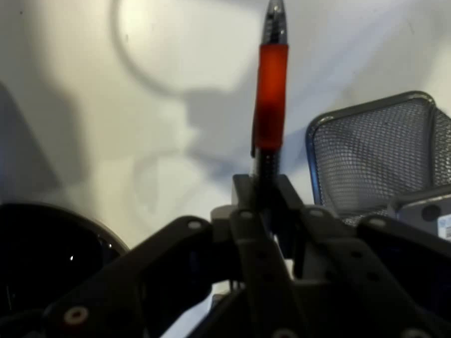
Camera-to-orange grip range?
A: 0.294 metres
B: 1.404 metres
C: 0.643 metres
D: 0.135 metres
-> D
will need to grip the orange grip, how wide is it
I need it in metres.
-> 0.011 metres
Determine the length of the orange grip.
A: 0.177 metres
B: 0.039 metres
C: 0.083 metres
D: 0.376 metres
-> B
